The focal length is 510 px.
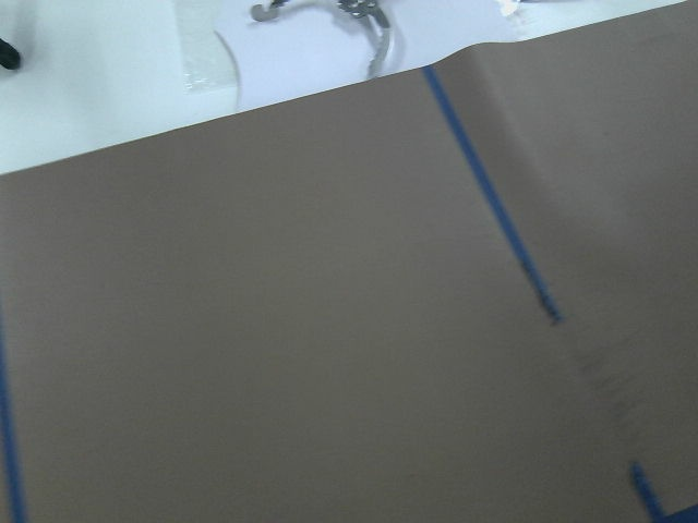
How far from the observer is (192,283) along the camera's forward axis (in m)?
0.394

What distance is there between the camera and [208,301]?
389 millimetres

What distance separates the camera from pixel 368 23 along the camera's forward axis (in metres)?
0.600

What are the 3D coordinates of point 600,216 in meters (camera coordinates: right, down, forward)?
(0.204, -0.039, 0.412)

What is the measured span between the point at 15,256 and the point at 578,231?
1.479ft

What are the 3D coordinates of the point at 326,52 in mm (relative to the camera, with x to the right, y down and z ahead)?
(-26, -244, 585)

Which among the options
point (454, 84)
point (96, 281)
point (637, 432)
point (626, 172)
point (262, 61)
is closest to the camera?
point (637, 432)

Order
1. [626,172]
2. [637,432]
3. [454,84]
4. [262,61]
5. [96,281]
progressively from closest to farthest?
1. [637,432]
2. [96,281]
3. [626,172]
4. [454,84]
5. [262,61]

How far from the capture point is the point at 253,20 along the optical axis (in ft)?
1.979

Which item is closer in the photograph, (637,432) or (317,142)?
(637,432)

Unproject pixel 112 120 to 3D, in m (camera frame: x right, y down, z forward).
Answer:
(-0.258, -0.157, 0.553)

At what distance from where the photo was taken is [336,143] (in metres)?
0.438

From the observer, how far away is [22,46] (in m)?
0.592

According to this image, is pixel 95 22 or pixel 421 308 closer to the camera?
pixel 421 308

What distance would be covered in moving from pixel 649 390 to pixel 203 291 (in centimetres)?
33.7

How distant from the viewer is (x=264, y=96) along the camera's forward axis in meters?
0.563

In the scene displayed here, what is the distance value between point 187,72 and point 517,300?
0.441 m

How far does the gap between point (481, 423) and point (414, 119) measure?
259mm

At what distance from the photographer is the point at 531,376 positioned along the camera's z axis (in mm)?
367

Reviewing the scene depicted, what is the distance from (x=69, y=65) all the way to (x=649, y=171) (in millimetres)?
615

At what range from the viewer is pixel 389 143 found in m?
0.438

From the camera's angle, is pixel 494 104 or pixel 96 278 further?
pixel 494 104

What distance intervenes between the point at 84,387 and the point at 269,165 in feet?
0.733
